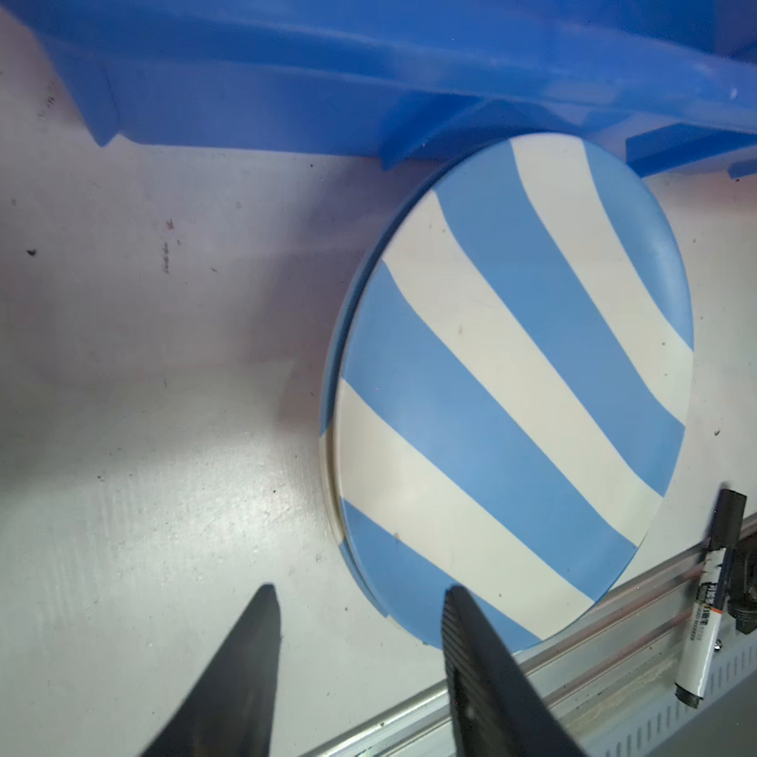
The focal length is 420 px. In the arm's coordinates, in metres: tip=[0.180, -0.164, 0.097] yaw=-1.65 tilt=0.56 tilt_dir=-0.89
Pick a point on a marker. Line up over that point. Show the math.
Marker: pixel (730, 503)
Spot straight below the gripper: (265, 483)
Offset right in the picture ~ 0.338 m
Offset up in the picture ~ -0.059 m
Picture right, in the arm's axes = (cos(yaw), sin(yaw)) = (cos(-1.65), sin(-1.65)) = (-0.079, -0.997)
Picture up, in the arm's axes = (-sin(yaw), cos(yaw)) = (0.997, -0.079)
Move = offset right * picture right + offset up * picture up = 0.338 * (-0.079, -0.997) + (-0.059) * (0.997, -0.079) = (-0.086, -0.332) m
Target = tip + move = (0.180, -0.164) + (-0.086, -0.332) = (0.094, -0.496) m
Length of the move = sqrt((-0.086)**2 + (-0.332)**2) = 0.343 m
Already lined up (within 0.02 m)? 0.343 >= 0.02, so no
